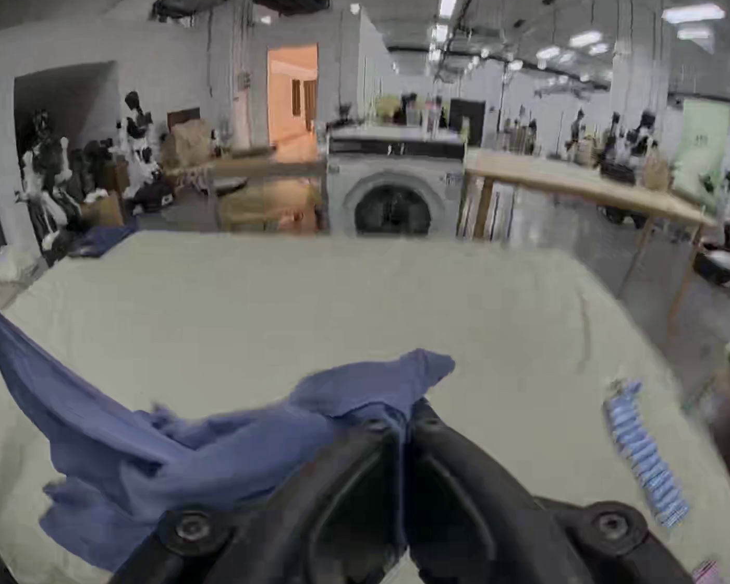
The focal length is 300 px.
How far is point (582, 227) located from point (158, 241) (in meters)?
3.708

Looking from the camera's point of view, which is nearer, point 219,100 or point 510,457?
point 510,457

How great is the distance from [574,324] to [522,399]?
265mm

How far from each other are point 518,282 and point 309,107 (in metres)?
6.228

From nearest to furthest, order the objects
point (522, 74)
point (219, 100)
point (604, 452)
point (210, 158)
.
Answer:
point (604, 452) < point (210, 158) < point (219, 100) < point (522, 74)

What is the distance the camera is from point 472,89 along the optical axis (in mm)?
5758

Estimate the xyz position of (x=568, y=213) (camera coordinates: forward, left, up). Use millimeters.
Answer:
(3087, -2570, 989)

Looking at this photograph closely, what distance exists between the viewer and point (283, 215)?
150.8 cm

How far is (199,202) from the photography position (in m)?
3.275

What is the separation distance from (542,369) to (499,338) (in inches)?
4.07

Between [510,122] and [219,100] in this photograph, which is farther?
[510,122]

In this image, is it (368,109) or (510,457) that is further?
(368,109)

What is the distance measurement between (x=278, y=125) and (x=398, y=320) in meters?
6.486

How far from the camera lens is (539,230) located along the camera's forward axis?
2.628 meters

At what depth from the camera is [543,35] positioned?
14.385ft

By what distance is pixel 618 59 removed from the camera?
3007 millimetres

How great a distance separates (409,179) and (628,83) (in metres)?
6.049

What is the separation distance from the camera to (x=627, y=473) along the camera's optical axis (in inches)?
10.26

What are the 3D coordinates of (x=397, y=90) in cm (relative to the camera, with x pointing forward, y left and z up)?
(619.6, -67.3, 497.3)

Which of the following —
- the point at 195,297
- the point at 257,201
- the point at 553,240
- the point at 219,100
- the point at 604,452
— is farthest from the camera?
the point at 219,100

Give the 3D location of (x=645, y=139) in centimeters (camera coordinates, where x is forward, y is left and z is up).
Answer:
(210.5, -329.8, 181.2)

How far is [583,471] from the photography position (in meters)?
0.287

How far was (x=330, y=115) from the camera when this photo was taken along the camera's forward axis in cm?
531.0
